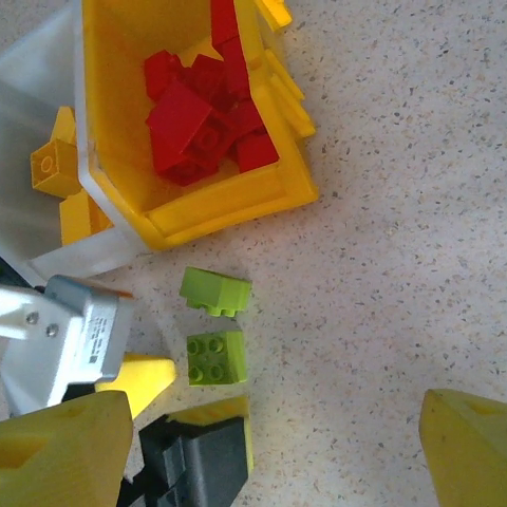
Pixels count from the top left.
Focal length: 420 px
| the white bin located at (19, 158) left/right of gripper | Left. |
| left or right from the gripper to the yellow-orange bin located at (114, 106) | Left. |
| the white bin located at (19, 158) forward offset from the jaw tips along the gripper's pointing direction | 26.3 cm. |
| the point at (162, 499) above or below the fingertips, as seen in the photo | Below. |
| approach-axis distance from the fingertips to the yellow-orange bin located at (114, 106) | 21.2 cm. |
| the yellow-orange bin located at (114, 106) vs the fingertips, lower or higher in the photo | Higher. |
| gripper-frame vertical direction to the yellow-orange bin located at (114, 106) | Up. |
